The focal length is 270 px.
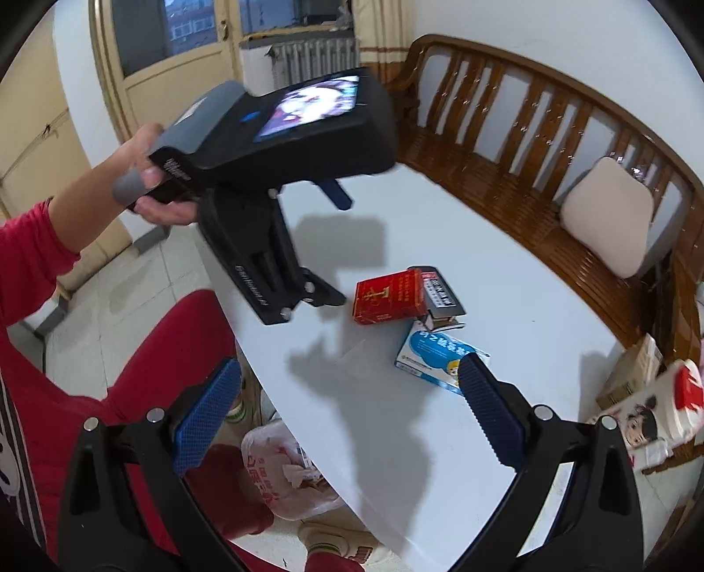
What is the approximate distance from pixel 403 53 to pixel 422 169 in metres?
0.790

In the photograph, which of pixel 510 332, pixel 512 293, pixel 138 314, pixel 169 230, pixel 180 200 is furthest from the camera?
pixel 169 230

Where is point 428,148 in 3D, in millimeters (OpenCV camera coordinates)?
(371, -656, 1170)

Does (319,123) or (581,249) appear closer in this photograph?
(319,123)

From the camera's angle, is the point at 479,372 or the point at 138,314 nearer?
the point at 479,372

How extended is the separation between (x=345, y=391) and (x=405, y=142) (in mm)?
1251

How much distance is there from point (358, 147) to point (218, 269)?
1.270 feet

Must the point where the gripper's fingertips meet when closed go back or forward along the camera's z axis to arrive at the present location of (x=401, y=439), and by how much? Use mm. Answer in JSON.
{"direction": "forward", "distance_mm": 130}

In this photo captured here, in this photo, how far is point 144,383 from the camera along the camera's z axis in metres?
0.339

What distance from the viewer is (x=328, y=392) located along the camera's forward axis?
29.5cm

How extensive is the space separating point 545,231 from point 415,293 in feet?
2.772

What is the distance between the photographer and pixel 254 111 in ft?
0.376

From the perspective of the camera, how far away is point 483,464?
0.231 metres

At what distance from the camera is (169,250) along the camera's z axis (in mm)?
1159

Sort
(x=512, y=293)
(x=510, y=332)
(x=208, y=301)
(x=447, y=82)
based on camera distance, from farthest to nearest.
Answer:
(x=447, y=82)
(x=208, y=301)
(x=512, y=293)
(x=510, y=332)

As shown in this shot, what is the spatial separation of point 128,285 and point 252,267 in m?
1.399

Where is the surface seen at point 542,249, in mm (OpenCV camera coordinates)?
(634, -111, 736)

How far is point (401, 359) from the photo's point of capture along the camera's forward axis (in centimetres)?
29.6

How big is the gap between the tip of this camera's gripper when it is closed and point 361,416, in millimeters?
187

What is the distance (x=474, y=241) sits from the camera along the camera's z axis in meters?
0.440

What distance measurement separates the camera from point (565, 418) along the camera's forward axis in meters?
0.246

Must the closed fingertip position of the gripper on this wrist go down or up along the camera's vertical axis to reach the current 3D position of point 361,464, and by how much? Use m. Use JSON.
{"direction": "down", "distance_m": 0.159}

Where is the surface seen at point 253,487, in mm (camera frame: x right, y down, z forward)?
(-277, 572, 559)

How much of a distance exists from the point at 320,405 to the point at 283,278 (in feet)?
0.635

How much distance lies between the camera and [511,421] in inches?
2.60

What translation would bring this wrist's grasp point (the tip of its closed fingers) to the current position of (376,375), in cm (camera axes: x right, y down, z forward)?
(2.8, 7.3, 17.7)

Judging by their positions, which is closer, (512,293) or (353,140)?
(353,140)
